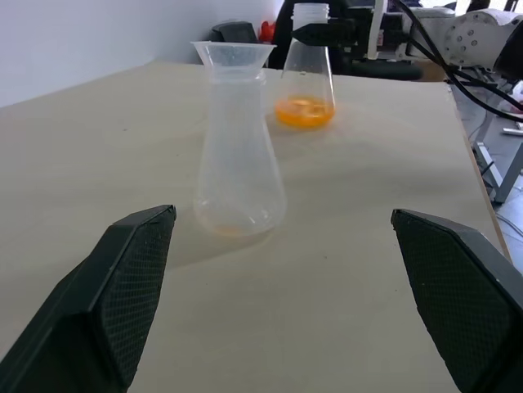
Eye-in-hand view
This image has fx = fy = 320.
Ignore everything else; how wide is the orange liquid in centimetres? Return JSON.
=> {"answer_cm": 4.3}
Work out whether the funnel located at (251,57) or the orange liquid is the more distant one. Return JSON.
=> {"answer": "orange liquid"}
Please, the length of the orange liquid in centimetres? Return JSON.
=> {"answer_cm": 8.6}
